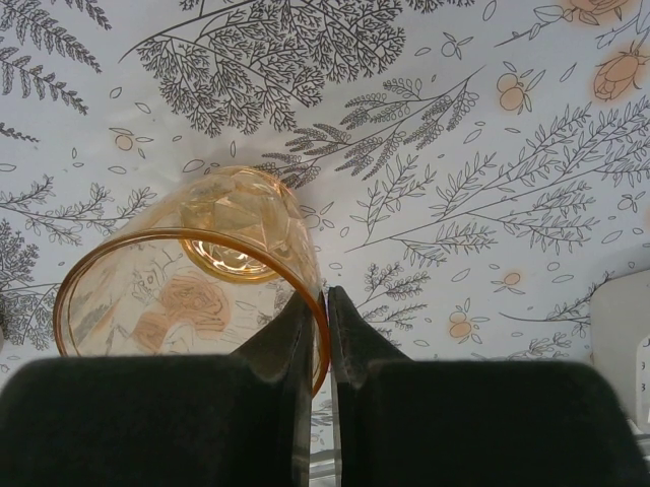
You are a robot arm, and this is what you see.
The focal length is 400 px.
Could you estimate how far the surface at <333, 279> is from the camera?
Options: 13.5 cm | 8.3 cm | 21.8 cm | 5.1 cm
21.8 cm

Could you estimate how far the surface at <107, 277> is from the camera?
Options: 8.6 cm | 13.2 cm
13.2 cm

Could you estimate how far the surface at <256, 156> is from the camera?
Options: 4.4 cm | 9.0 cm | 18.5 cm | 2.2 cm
18.5 cm

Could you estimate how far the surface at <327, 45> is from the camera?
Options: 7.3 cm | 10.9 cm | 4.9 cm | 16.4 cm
16.4 cm

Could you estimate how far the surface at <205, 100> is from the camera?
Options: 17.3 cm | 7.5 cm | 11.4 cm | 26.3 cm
17.3 cm

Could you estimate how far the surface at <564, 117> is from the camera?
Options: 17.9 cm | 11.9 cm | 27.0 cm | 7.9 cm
17.9 cm

